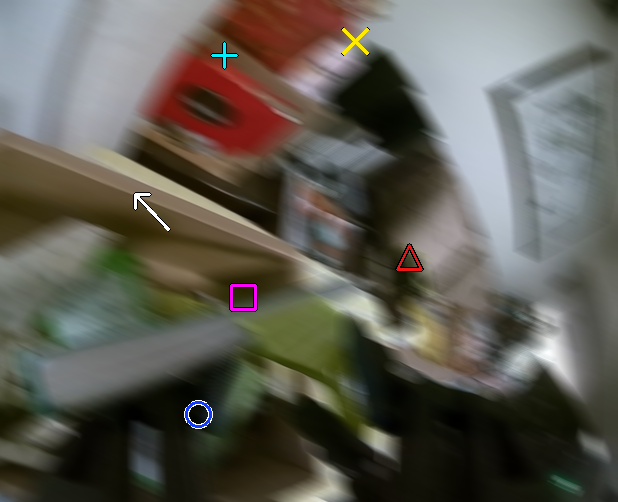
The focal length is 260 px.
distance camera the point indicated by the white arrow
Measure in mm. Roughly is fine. Approx. 161 millimetres
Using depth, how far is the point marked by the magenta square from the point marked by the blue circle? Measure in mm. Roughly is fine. Approx. 252 millimetres
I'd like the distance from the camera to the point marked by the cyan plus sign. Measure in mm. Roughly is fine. Approx. 408 millimetres
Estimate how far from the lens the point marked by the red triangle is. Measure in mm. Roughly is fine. Approx. 787 millimetres
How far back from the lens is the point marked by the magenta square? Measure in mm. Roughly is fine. Approx. 307 millimetres
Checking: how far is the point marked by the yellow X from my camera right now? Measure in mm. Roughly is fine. Approx. 690 millimetres
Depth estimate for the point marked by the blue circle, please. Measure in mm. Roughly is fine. Approx. 60 millimetres
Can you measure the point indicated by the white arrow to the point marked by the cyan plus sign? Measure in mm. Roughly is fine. Approx. 437 millimetres
